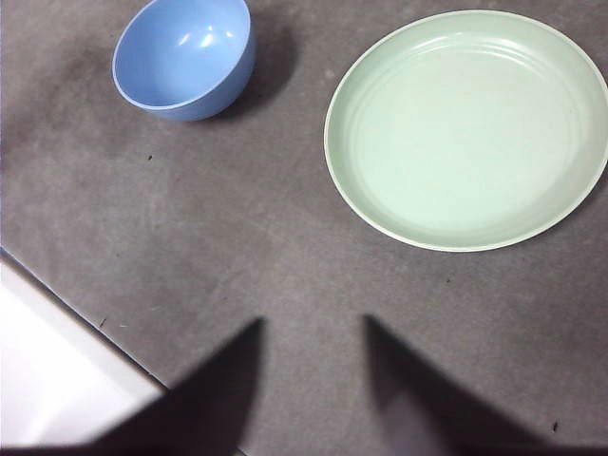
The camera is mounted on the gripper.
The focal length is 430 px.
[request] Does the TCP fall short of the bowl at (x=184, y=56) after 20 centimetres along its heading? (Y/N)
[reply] Y
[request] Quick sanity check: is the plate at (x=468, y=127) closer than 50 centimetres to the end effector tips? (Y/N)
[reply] Y
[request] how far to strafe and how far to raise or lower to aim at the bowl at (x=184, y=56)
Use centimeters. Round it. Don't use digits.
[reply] thirteen centimetres left / eight centimetres up
